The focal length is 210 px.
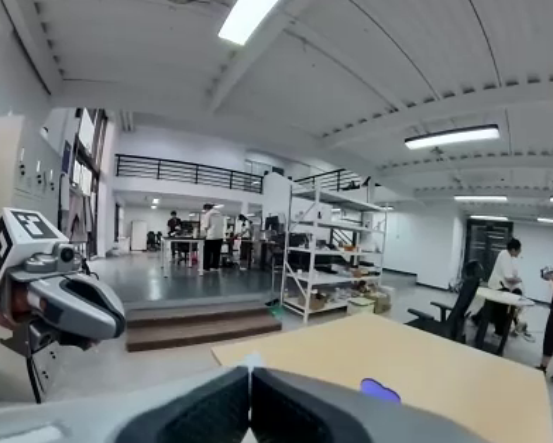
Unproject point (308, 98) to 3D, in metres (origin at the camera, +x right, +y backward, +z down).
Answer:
(0.429, -2.656, -1.602)

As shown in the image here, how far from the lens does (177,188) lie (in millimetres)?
5209

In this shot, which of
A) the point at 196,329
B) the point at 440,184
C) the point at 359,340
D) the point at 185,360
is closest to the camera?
the point at 359,340

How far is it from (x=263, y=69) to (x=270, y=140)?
3.966ft

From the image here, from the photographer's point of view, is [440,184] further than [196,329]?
Yes

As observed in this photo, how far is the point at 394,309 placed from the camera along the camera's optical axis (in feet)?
12.44

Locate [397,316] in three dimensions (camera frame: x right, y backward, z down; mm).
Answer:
(2257, -3411, 1646)

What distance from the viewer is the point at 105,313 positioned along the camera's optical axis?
6.23 inches

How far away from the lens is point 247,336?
2.29m

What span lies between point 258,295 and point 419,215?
590.9 centimetres

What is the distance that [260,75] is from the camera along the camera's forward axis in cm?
225.1

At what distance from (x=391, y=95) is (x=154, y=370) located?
3.79 metres

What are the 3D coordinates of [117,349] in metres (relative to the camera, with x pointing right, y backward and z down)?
(-1.591, -1.524, 1.239)

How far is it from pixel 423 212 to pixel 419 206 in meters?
0.22

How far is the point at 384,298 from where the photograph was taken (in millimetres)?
3531

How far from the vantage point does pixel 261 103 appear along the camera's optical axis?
9.289 ft

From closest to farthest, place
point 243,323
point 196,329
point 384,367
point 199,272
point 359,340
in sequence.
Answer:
1. point 384,367
2. point 359,340
3. point 196,329
4. point 243,323
5. point 199,272

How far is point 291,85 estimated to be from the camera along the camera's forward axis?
2418 millimetres

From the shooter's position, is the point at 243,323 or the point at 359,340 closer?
the point at 359,340

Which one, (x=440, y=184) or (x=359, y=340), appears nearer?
(x=359, y=340)

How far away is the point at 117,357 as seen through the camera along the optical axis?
139.9 centimetres

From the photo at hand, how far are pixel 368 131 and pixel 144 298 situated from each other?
3906 mm

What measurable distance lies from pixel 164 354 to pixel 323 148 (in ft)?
12.62
